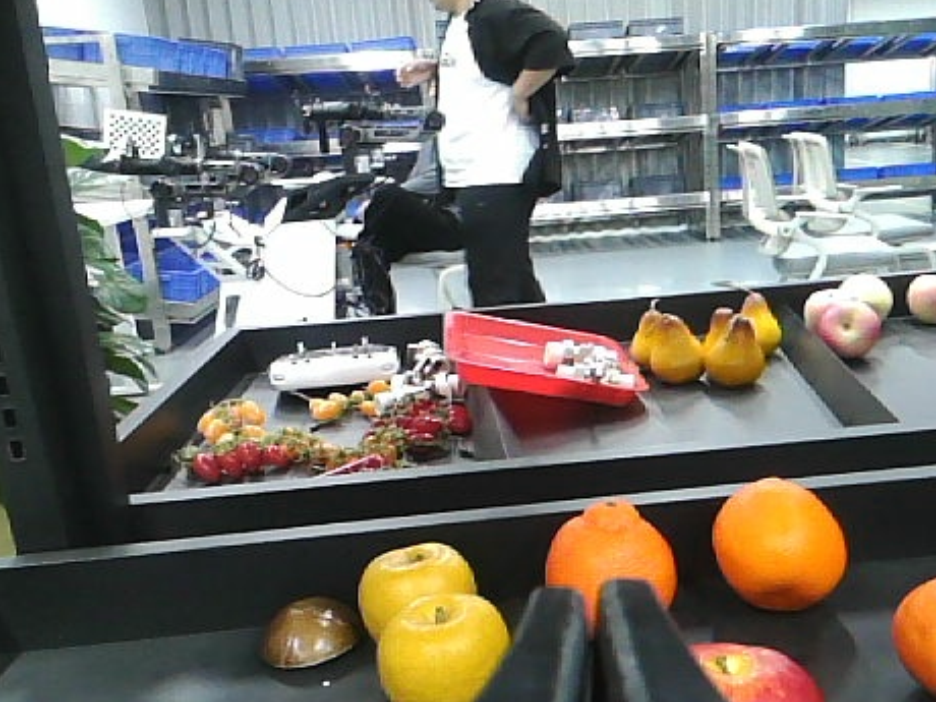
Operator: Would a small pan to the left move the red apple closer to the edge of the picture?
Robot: yes
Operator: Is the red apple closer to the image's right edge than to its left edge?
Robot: yes
